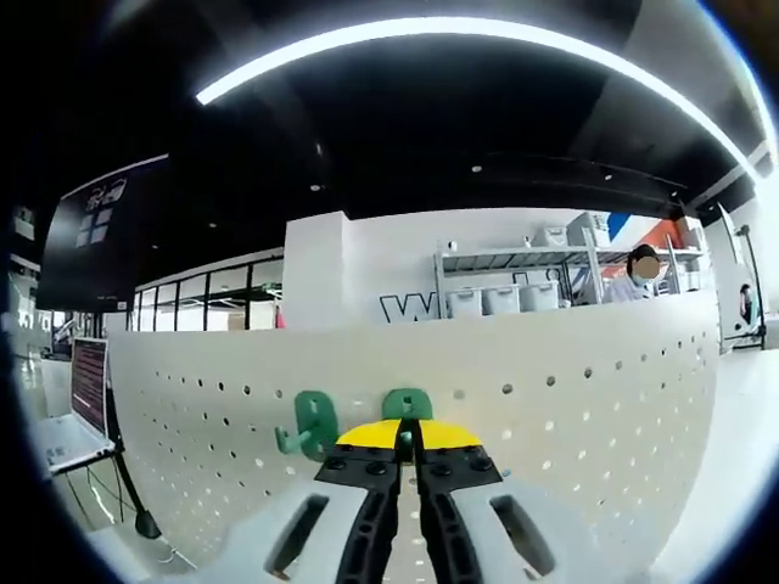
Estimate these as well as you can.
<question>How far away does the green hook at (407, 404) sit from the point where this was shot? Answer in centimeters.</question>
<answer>12.1 centimeters</answer>
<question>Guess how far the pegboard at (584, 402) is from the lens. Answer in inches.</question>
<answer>4.4 inches</answer>
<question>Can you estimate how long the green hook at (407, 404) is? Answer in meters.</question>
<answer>0.024 meters</answer>
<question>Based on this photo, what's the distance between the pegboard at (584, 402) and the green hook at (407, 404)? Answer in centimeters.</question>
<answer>10.1 centimeters</answer>
